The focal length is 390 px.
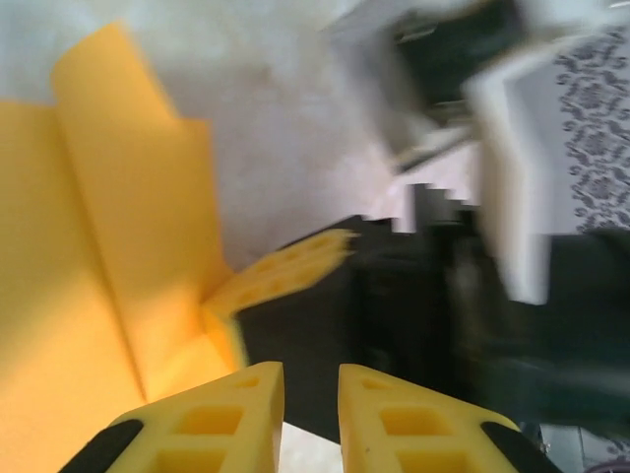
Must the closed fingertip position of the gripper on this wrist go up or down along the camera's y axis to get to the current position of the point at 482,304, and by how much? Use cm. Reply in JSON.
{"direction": "up", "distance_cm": 2.0}

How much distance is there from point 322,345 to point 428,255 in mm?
36

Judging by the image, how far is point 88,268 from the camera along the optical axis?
0.12 meters

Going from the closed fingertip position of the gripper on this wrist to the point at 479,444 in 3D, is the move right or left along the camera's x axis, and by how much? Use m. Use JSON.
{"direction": "right", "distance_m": 0.025}

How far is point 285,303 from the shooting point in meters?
0.10

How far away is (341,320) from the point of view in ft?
0.32

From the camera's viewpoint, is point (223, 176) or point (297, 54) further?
point (297, 54)

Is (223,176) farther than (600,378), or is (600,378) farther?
(223,176)

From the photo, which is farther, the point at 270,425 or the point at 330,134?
the point at 330,134

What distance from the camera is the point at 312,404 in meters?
0.11

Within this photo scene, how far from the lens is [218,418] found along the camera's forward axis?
71mm

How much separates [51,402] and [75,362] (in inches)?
0.47

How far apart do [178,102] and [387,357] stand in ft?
0.38

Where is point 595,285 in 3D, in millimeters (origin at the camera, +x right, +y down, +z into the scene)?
(62, 10, 83)

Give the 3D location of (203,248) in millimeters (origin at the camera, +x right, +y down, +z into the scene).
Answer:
(-37, 3, 137)

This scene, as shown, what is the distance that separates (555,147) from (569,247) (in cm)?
52.1

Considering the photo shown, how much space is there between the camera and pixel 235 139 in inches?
6.48

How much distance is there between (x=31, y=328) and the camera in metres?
0.11

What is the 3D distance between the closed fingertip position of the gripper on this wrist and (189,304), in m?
0.06

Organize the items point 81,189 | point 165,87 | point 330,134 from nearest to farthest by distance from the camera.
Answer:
point 81,189, point 165,87, point 330,134

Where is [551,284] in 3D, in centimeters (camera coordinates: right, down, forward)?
(5.5, 1.0, 8.7)

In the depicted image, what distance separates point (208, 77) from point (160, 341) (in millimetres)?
103

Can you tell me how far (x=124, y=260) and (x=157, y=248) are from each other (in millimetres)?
10

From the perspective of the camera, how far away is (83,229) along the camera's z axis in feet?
0.39

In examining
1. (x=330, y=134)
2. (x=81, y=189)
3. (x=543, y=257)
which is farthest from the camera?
(x=330, y=134)

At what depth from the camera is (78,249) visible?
0.12 meters

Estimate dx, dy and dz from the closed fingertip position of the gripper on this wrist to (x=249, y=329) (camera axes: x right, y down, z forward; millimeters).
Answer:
(-18, -9, 16)
